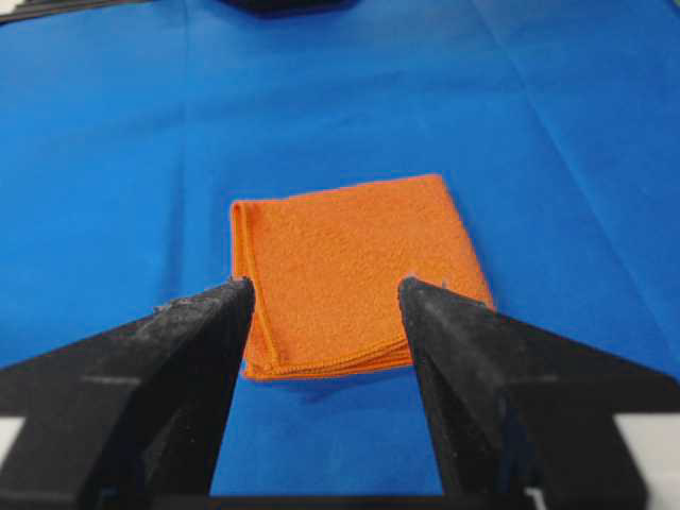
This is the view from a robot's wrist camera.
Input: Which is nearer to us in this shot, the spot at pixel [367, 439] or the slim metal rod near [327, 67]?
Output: No slim metal rod in view, so I can't say.
Input: What's the spatial distance between the spot at pixel [355, 75] and the spot at pixel [109, 191]? Roughly is fine.
Output: That's roughly 230 mm.
